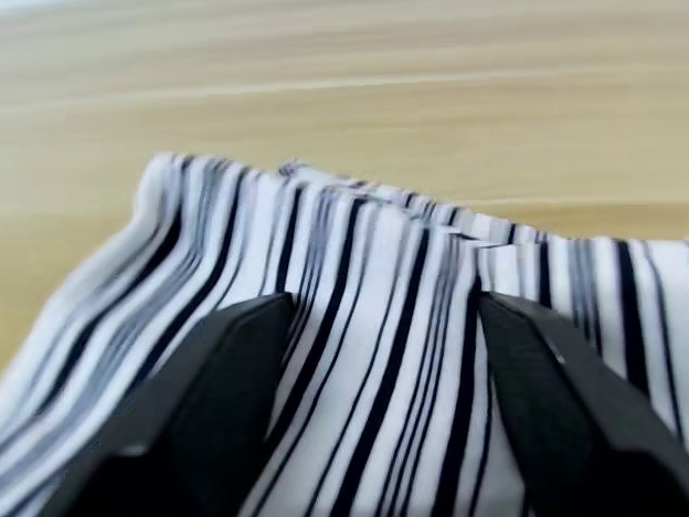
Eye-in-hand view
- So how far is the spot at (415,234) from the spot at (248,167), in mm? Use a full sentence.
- The spot at (415,234) and the spot at (248,167) sit about 64 mm from each other.
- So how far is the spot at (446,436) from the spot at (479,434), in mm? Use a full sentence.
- The spot at (446,436) and the spot at (479,434) sit about 8 mm from each other.
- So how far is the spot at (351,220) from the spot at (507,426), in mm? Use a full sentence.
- The spot at (351,220) and the spot at (507,426) sit about 72 mm from each other.
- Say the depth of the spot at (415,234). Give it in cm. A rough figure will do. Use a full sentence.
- The spot at (415,234) sits 11 cm from the camera.
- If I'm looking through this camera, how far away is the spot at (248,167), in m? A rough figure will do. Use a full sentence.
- The distance between the lens and the spot at (248,167) is 0.12 m.
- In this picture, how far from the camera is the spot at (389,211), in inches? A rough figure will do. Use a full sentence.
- Along the camera's viewing axis, the spot at (389,211) is 4 in out.
